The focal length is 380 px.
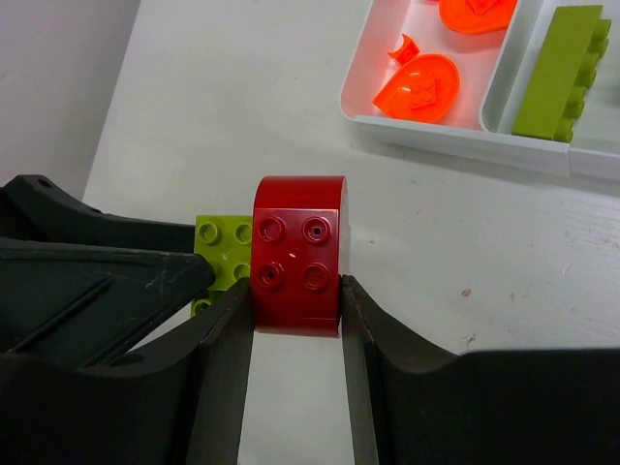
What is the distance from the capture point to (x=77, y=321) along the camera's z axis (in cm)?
13.5

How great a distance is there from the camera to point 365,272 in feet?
0.869

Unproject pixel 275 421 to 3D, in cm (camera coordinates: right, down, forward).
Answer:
(-2.8, 14.3, 29.2)

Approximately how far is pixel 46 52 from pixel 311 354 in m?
0.553

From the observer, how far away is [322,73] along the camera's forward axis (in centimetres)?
31.2

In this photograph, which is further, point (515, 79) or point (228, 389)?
point (515, 79)

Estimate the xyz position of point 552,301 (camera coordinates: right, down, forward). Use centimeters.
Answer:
(12.6, 3.5, 19.9)

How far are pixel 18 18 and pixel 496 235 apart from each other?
2.040 ft

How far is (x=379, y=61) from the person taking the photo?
258mm

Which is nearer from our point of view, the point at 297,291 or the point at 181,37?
the point at 297,291

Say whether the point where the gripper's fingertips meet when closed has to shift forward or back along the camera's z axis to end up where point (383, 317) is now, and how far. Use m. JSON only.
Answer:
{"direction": "back", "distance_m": 0.049}

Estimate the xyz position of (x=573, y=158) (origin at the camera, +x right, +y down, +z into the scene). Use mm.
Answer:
(121, -36, 175)

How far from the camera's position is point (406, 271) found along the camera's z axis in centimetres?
24.8

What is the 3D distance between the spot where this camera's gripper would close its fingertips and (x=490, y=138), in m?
0.120

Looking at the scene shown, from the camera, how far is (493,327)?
21.3 centimetres

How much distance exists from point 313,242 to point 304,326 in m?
0.030

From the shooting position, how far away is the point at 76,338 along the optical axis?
13.5 centimetres

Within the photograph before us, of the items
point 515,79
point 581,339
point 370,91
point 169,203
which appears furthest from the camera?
point 169,203

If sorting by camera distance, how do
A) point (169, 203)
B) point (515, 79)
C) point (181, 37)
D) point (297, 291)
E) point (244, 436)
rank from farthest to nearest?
point (181, 37) > point (169, 203) > point (244, 436) > point (515, 79) > point (297, 291)

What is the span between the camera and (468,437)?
0.117 feet

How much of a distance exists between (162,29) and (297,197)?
45.9 centimetres

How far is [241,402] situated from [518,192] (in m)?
0.186

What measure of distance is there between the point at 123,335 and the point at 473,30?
0.804 ft

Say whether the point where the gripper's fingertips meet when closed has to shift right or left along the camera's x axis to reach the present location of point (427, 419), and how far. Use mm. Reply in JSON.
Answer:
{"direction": "right", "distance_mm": 20}

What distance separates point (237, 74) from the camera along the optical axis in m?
0.376

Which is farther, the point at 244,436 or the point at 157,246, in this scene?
the point at 244,436

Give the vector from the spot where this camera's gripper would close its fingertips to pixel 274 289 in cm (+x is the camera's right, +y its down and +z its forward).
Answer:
(-0.8, -0.1, -1.6)
